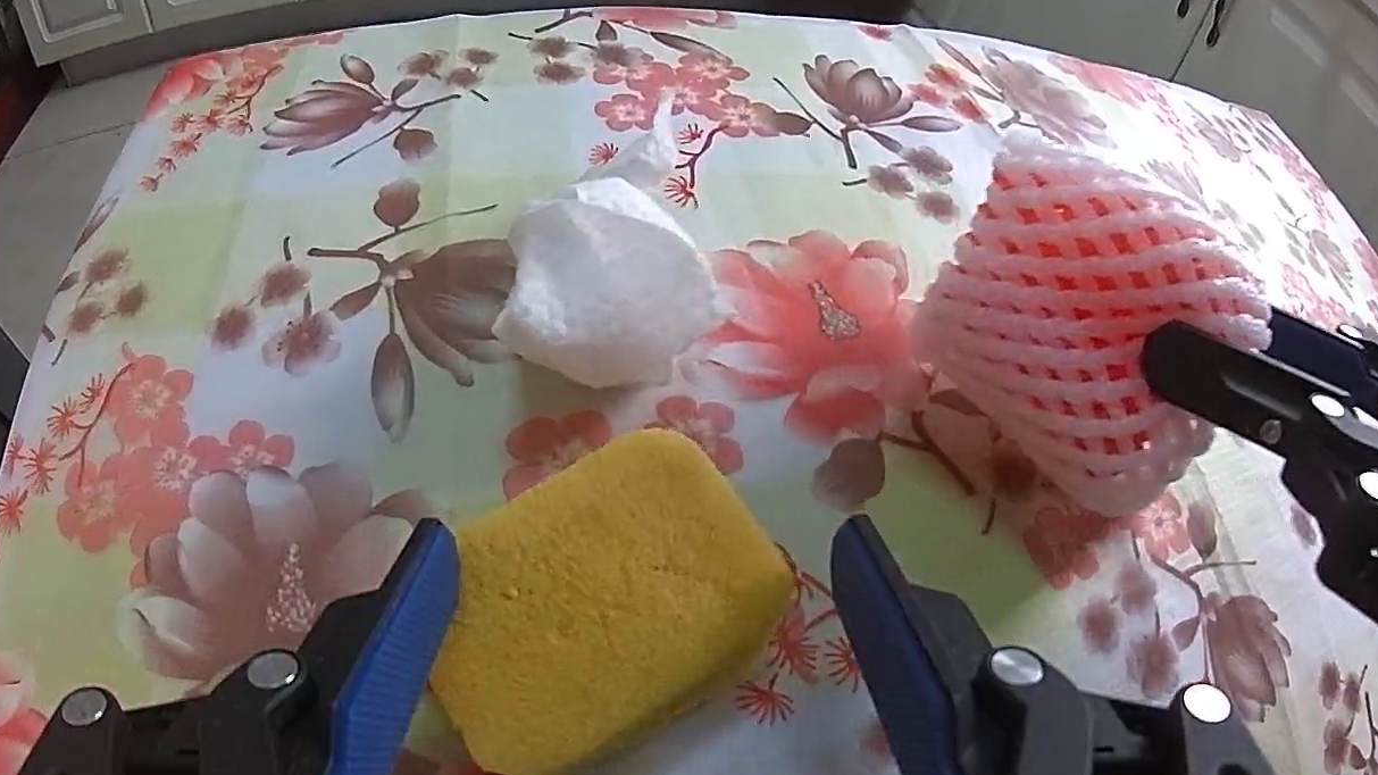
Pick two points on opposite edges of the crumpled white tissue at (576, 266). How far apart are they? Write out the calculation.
Real size ≈ 3.9 cm
Edges: (513, 283), (689, 237)
Size in the image = sqrt((689 - 513)^2 + (283 - 237)^2) = 182 px
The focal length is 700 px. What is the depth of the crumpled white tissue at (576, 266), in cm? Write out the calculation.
Distance = focal length * real size / size in the image = 700 * 3.9 / 182 = 15.0 cm
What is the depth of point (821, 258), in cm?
21.5
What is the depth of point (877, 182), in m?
0.24
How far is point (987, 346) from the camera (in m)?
0.15
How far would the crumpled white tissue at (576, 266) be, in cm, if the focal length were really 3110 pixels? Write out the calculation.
Distance = focal length * real size / size in the image = 3110 * 3.9 / 182 = 66.6 cm
